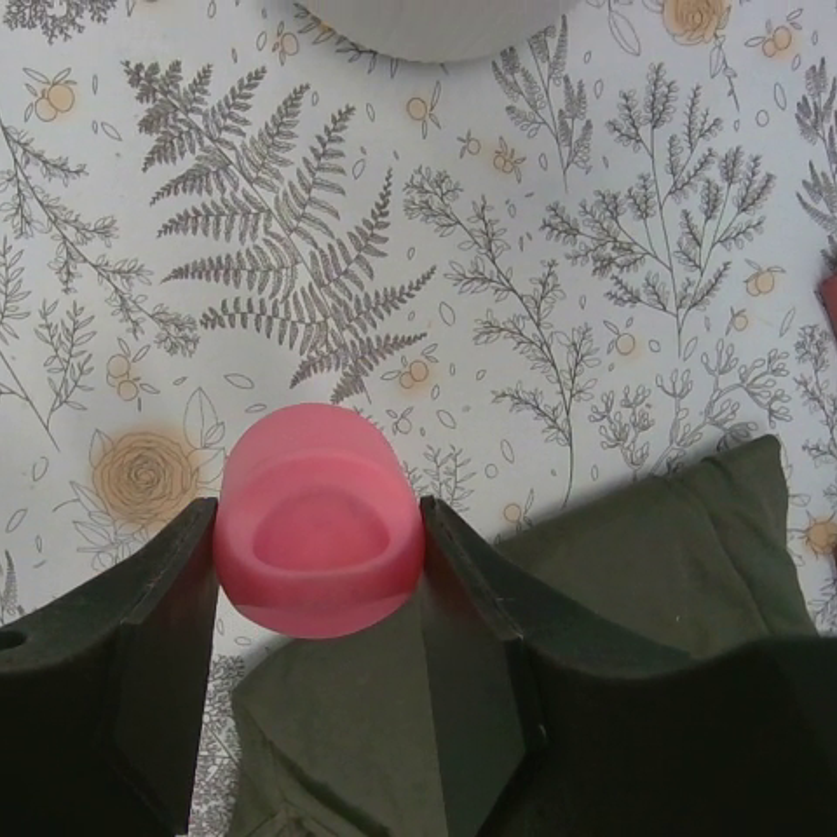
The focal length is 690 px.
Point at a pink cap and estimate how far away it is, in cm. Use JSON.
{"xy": [318, 522], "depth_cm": 12.7}
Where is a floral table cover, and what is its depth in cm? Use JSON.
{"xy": [86, 234], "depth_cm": 27.1}
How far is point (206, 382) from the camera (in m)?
0.286
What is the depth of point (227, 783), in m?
0.318
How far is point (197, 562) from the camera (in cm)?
11.3
